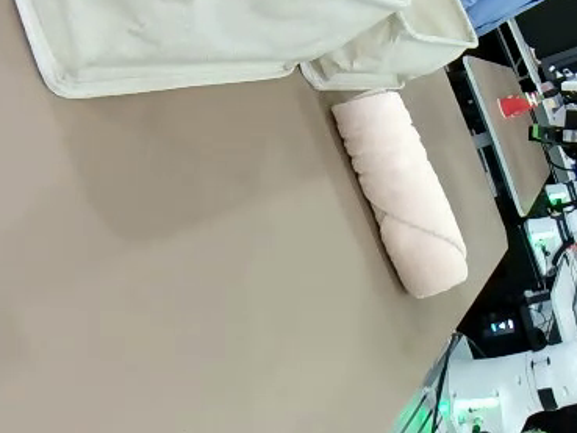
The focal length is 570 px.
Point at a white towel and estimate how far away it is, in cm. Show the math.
Position in the image: (397, 177)
Edges: (366, 96), (443, 291)
Span in pixels = sqrt((443 - 366)^2 + (291 - 96)^2) = 210 px
Actual span: about 20.9 cm
Depth = focal length * actual span / span in pixels = 570 * 20.9 / 210 = 56.7 cm
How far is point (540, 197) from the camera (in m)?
2.40
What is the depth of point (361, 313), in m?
0.51
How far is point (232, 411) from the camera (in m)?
0.34
